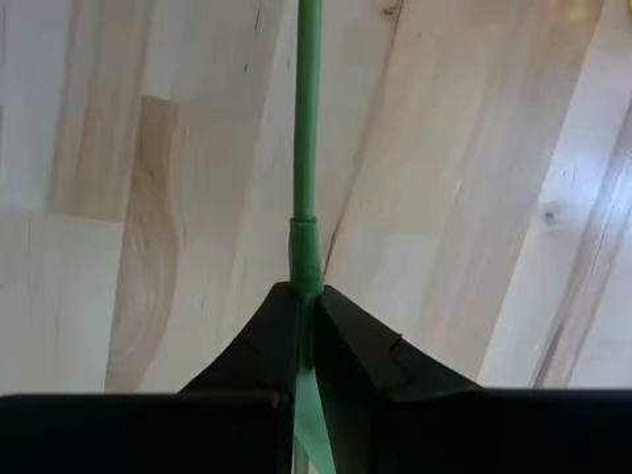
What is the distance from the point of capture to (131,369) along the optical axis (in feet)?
0.56

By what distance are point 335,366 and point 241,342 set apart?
0.02 metres

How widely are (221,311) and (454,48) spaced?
0.468 ft

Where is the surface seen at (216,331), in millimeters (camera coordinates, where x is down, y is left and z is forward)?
(40, 42, 178)

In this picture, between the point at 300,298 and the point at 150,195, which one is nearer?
the point at 300,298

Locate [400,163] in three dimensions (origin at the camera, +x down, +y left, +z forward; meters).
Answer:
(-0.031, -0.035, 0.183)

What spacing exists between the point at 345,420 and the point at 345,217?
11.3 centimetres

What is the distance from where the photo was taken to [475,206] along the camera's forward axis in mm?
199

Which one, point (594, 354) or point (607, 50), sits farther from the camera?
point (594, 354)

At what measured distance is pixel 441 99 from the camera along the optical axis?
181 millimetres

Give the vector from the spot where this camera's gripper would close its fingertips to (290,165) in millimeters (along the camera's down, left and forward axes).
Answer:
(-46, 9, 59)

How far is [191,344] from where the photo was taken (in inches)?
6.93

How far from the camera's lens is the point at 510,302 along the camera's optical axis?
0.22 metres

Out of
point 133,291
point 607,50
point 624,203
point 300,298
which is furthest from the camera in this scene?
point 624,203

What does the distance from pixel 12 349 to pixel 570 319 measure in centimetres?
26.1

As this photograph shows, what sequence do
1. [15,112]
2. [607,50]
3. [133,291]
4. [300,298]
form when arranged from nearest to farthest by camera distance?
[300,298]
[15,112]
[133,291]
[607,50]

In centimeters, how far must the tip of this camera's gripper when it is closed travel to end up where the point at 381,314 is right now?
9.6

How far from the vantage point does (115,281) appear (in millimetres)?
160

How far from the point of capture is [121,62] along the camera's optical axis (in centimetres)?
14.1

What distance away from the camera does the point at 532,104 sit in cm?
19.4

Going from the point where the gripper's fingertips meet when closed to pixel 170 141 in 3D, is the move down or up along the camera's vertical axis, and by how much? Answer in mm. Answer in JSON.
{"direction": "up", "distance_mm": 53}

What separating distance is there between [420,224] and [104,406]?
0.17 m

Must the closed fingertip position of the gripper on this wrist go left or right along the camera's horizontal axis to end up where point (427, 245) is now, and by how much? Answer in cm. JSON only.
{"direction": "right", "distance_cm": 5.0}

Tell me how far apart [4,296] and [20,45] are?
90mm

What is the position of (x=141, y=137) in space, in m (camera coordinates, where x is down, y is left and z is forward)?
(-0.036, 0.063, 0.149)

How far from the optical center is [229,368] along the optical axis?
2.50 inches

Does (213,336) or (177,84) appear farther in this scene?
(213,336)
